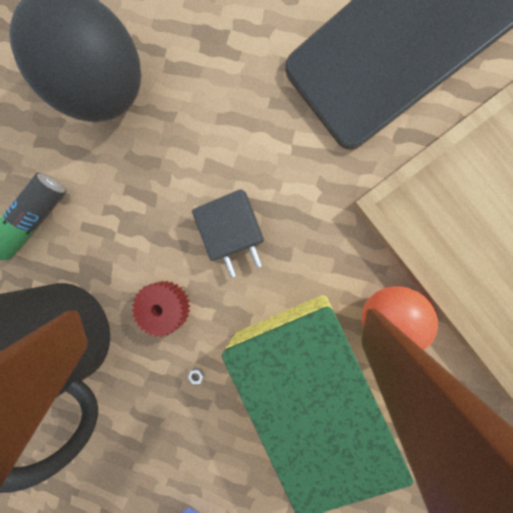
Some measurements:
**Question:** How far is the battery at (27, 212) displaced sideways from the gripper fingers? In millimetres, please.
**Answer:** 150 millimetres to the left

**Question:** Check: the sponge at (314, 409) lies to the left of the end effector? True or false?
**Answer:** false

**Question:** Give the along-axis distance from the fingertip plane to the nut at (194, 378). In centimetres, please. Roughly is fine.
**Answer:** 8 centimetres

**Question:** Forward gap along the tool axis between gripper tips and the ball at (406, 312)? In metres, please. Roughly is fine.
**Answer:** 0.05 metres

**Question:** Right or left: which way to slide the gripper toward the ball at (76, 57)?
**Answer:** left

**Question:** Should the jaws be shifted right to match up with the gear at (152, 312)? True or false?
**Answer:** false

